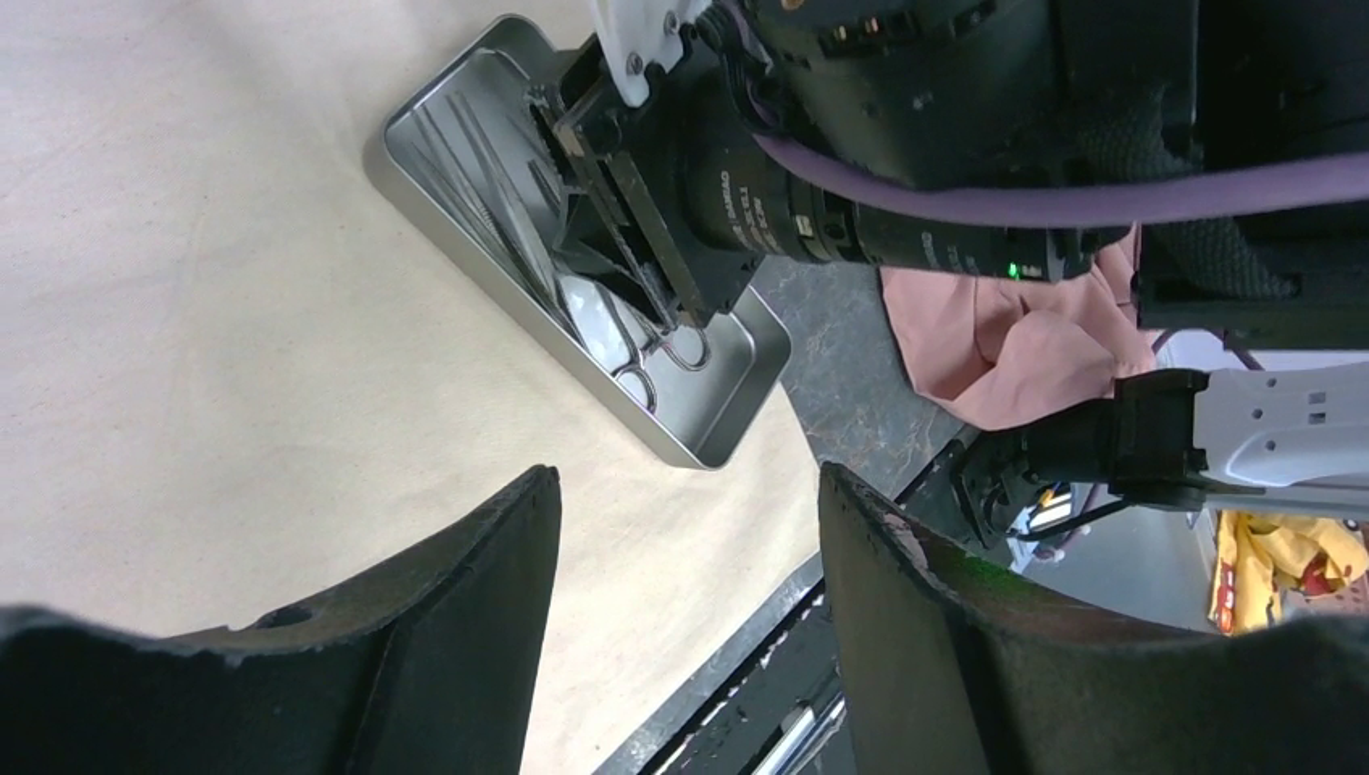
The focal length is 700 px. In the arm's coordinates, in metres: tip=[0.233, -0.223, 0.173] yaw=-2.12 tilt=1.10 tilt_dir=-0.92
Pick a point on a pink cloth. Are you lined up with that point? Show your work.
Pink cloth: pixel (1019, 347)
Where the gripper would land if it went straight down: (454, 467)
Gap right in the picture ≈ 0.370 m
Gap up in the picture ≈ 0.076 m
Picture right, in the arm's axes = (cos(yaw), sin(yaw)) = (cos(-2.12), sin(-2.12)) = (-0.522, -0.853)
Picture up, in the arm's axes = (-sin(yaw), cos(yaw)) = (0.853, -0.522)
Move = gap right × picture right + gap up × picture up = 0.370 × (-0.522, -0.853) + 0.076 × (0.853, -0.522) = (-0.128, -0.355) m
Target = tip + move = (0.233, -0.223) + (-0.128, -0.355) = (0.105, -0.578) m
Distance to move = √((-0.128)² + (-0.355)²) = 0.377 m
Lined up (within 0.02 m)? 0.377 ≥ 0.02, so no
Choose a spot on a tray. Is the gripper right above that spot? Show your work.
Tray: pixel (711, 396)
Where the gripper would land if it went straight down: (454, 467)
Gap right in the picture ≈ 0.130 m
Gap up in the picture ≈ 0.035 m
Picture right, in the arm's axes = (cos(yaw), sin(yaw)) = (cos(-2.12), sin(-2.12)) = (-0.522, -0.853)
Picture up, in the arm's axes = (-sin(yaw), cos(yaw)) = (0.853, -0.522)
Move = gap right × picture right + gap up × picture up = 0.130 × (-0.522, -0.853) + 0.035 × (0.853, -0.522) = (-0.038, -0.129) m
Target = tip + move = (0.233, -0.223) + (-0.038, -0.129) = (0.195, -0.352) m
Distance to move = √((-0.038)² + (-0.129)²) = 0.134 m
Lined up (within 0.02 m)? 0.134 ≥ 0.02, so no
